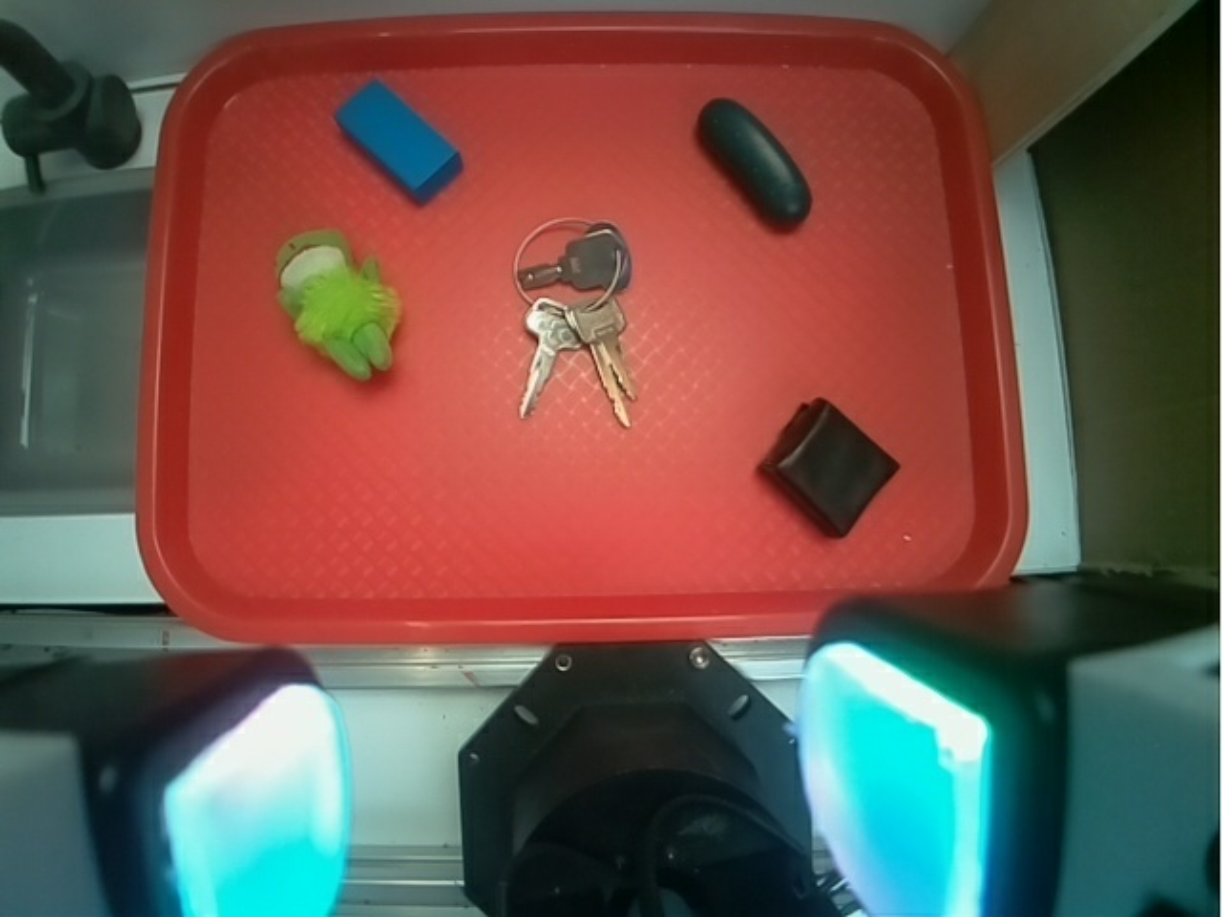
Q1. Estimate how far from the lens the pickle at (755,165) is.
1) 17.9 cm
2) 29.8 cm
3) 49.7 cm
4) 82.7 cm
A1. 2) 29.8 cm

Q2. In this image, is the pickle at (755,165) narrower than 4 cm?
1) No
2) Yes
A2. 2) Yes

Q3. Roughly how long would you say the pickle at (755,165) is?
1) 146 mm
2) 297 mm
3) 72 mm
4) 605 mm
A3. 3) 72 mm

